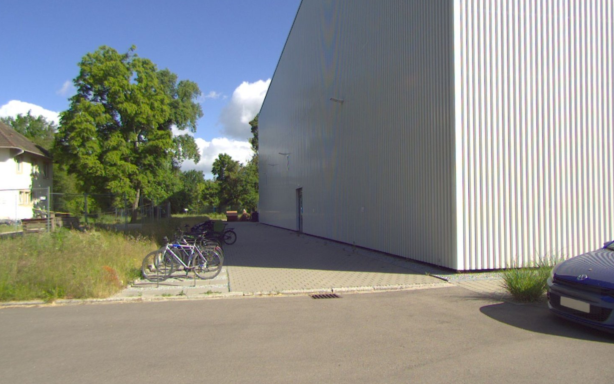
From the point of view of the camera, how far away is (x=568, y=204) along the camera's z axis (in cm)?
1009

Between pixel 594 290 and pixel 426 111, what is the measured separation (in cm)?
636

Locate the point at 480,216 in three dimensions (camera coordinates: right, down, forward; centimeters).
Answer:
(396, 55, 957)

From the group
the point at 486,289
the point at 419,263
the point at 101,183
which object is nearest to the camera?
the point at 486,289

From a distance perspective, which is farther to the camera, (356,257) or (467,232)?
(356,257)

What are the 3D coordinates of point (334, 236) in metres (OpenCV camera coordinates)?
(1.24, 1.94, 18.89)

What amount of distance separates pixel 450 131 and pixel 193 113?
188ft

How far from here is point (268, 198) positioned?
1741 inches

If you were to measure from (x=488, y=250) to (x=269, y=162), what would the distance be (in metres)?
34.4

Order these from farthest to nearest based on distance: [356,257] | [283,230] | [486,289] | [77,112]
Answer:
[77,112] > [283,230] > [356,257] > [486,289]

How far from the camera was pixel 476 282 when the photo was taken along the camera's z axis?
26.9ft

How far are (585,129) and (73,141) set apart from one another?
41.8 m

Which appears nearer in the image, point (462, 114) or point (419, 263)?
point (462, 114)

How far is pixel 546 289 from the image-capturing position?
5.63 m

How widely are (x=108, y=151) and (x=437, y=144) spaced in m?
37.9

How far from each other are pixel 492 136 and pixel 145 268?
902cm

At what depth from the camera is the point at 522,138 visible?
9.88m

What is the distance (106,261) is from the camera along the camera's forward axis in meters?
9.07

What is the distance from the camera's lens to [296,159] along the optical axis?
28235 millimetres

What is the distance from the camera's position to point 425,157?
1062cm

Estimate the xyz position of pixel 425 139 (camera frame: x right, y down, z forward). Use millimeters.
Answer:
(2989, -1267, 10579)

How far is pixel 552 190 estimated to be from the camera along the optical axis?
998 cm

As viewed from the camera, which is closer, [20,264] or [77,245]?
[20,264]
